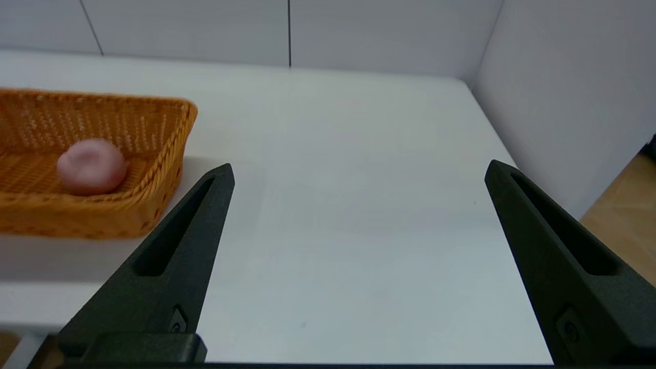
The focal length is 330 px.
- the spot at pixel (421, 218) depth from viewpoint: 0.404 m
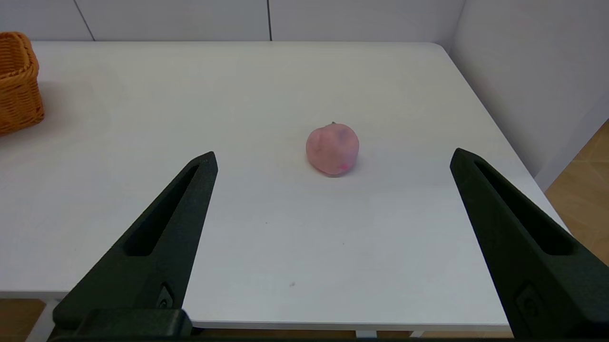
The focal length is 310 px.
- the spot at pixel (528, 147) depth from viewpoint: 0.443 m
